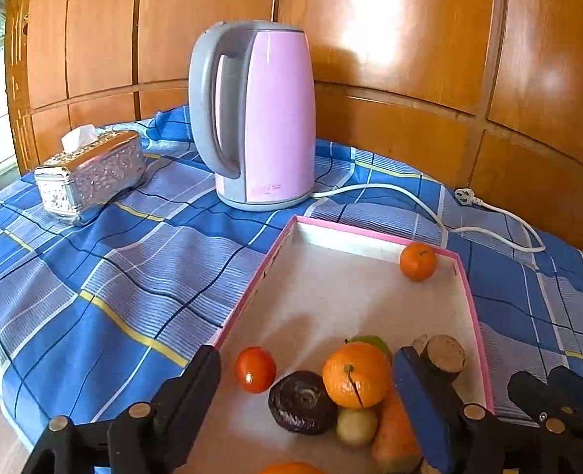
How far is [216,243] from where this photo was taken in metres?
0.322

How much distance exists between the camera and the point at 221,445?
144 millimetres

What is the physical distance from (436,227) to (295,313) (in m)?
0.221

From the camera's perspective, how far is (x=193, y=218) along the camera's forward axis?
14.55 inches

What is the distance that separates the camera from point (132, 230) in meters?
0.353

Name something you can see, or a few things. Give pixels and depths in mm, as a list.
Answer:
- pink electric kettle (259,113): 322 mm
- silver tissue box (90,174): 357 mm
- tomato (255,369): 170 mm
- pink-rimmed white tray (348,241): 314 mm
- pale small fruit (356,426): 143 mm
- dark purple round fruit (301,400): 154 mm

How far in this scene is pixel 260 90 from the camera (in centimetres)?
30.9

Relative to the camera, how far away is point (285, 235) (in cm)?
30.3

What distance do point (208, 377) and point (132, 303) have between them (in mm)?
189

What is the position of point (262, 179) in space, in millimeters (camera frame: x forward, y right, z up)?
(365, -36, 70)

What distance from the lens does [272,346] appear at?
0.211 metres

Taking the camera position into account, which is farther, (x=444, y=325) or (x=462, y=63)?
(x=462, y=63)

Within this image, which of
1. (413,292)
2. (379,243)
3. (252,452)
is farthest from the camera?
(379,243)

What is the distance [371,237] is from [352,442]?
0.209 m

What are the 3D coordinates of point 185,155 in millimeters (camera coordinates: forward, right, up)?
(548, -206, 161)

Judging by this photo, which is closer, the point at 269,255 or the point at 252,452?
the point at 252,452

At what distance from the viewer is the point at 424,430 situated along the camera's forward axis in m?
0.067

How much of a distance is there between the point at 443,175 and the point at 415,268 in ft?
0.995
